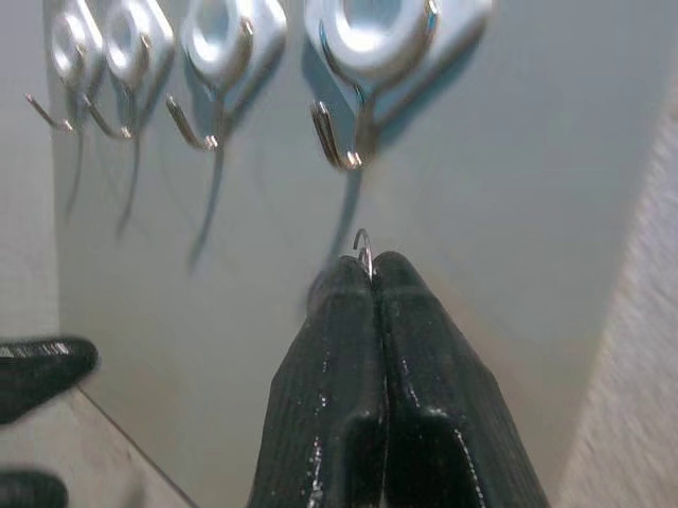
What's the depth to the surface at 625,309? -> 8.8 cm.
What's the depth to the surface at 200,84? -> 16.4 cm.
What's the depth to the surface at 287,380? -> 6.2 cm.
What's the depth to the surface at 596,398? -> 8.9 cm.
What's the depth to the surface at 641,278? -> 8.6 cm.
What's the depth to the surface at 97,419? -> 25.7 cm.
Find the distance between the surface at 654,364 and the camera. -> 8.5 cm.
